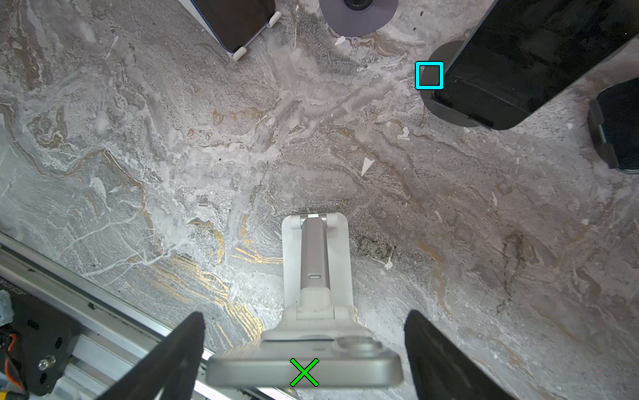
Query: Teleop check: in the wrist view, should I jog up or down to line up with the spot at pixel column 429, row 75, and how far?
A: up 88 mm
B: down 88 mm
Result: A: up 88 mm
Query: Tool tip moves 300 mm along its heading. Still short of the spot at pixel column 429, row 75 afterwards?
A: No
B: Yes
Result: A: No
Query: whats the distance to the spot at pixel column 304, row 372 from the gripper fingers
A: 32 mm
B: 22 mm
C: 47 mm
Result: B: 22 mm
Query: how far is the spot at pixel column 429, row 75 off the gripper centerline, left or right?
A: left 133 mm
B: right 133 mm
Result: B: right 133 mm
